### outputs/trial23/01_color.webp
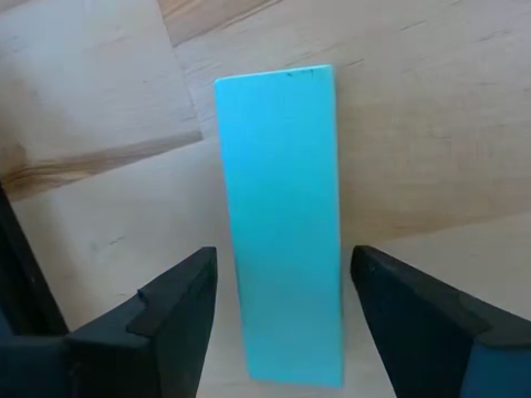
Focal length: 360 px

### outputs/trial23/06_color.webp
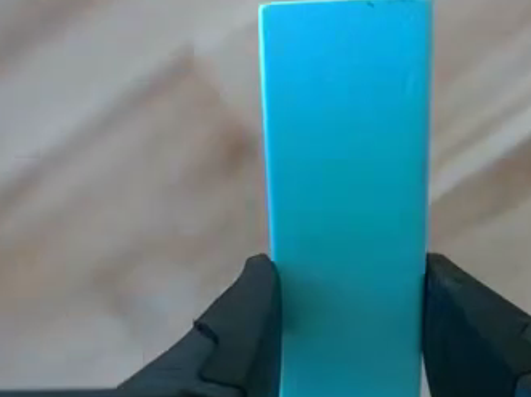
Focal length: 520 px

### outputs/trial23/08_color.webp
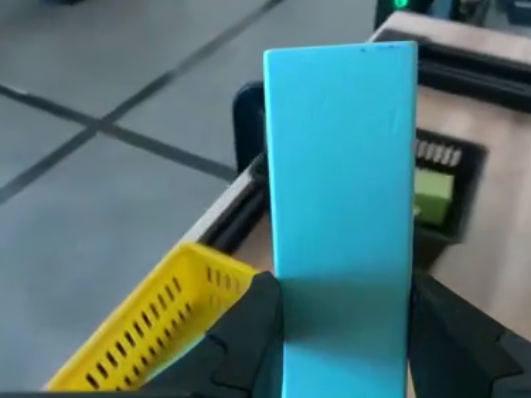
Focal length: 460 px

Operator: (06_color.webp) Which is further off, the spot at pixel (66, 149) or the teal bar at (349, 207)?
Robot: the spot at pixel (66, 149)
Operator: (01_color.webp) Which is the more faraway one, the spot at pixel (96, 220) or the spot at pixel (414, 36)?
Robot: the spot at pixel (96, 220)
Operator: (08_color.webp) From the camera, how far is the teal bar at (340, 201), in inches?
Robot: 3.7 in
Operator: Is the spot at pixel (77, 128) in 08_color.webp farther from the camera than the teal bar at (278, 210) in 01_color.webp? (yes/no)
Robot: yes
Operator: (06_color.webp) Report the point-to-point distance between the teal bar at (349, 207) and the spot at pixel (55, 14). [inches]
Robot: 5.5 in
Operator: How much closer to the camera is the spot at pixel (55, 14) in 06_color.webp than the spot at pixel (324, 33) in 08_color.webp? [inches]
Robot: 95.8 in
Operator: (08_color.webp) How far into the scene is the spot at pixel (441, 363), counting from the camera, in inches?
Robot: 3.0 in
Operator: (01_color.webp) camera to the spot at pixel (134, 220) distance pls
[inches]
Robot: 4.8 in
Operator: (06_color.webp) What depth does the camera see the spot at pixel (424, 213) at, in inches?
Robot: 3.6 in
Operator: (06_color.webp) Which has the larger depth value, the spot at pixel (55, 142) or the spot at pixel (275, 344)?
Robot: the spot at pixel (55, 142)
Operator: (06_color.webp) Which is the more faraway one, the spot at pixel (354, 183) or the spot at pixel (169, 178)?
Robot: the spot at pixel (169, 178)
